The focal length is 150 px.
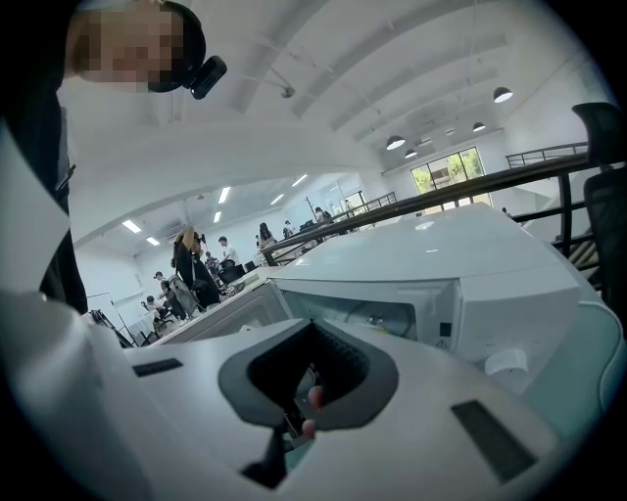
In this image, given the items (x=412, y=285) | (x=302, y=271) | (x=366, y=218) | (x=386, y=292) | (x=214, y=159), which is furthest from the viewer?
(x=214, y=159)

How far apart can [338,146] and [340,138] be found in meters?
0.45

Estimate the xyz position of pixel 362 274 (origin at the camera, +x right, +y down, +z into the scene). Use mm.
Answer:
(60, 33, 174)

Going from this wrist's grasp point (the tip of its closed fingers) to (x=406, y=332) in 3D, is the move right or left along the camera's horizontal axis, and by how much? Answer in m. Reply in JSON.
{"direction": "right", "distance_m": 0.202}

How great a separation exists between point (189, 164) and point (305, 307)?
250.6cm

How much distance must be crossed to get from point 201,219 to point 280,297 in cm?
557.4

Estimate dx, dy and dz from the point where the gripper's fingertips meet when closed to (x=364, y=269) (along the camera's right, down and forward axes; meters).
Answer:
(0.073, -0.024, 0.078)

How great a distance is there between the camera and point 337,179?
15.512ft

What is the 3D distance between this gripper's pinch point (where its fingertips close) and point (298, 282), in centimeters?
15.1

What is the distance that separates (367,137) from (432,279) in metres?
5.87

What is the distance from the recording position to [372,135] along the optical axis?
13.613ft

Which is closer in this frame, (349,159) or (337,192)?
(349,159)

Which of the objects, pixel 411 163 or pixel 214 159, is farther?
pixel 411 163

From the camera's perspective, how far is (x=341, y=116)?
338.9 cm

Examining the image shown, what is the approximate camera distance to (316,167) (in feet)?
10.39

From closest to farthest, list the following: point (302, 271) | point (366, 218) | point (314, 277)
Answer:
point (314, 277), point (302, 271), point (366, 218)

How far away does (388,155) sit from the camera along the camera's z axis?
496.8 cm

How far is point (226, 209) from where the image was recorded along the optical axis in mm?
4488

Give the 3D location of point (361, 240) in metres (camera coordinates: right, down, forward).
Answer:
(0.109, -0.016, 0.334)

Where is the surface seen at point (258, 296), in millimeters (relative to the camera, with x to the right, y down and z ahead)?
(-121, 106, 301)

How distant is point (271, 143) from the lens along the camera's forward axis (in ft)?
8.18

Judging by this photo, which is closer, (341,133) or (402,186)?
(341,133)

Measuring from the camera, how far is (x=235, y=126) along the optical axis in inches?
80.31

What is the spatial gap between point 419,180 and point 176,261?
23.031 ft

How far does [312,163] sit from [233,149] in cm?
169.7

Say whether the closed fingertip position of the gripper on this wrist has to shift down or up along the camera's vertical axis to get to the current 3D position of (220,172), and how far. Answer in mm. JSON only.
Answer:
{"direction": "up", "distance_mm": 1174}

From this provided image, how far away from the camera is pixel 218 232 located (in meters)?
4.56
